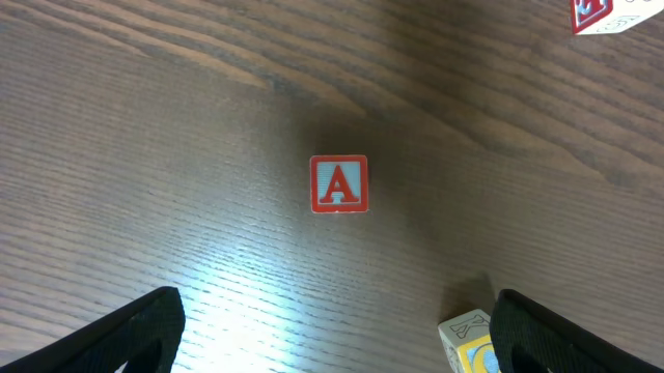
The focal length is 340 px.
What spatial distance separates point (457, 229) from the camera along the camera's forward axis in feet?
0.690

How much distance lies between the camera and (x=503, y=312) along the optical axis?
8.9cm

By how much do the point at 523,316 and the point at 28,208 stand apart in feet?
0.829

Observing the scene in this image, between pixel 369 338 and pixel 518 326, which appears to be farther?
pixel 369 338

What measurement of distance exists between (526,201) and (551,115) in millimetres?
58

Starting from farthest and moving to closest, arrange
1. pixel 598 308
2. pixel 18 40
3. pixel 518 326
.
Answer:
pixel 598 308 > pixel 18 40 > pixel 518 326

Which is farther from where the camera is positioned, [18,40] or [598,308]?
[598,308]

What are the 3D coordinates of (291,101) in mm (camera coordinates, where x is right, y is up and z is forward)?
(-27, 52, 204)

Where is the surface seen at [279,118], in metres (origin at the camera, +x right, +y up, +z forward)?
(-0.034, 0.041, 0.204)

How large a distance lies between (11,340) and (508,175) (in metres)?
0.313

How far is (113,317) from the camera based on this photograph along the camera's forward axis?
7.3cm

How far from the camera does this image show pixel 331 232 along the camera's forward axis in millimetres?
206

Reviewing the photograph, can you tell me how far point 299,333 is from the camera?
0.204 m

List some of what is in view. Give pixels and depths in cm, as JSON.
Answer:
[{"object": "block", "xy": [339, 184], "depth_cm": 17.5}]

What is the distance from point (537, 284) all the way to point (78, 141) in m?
0.295

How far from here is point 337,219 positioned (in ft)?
0.675

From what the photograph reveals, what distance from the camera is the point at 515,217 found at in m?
0.212

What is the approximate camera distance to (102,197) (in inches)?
7.77
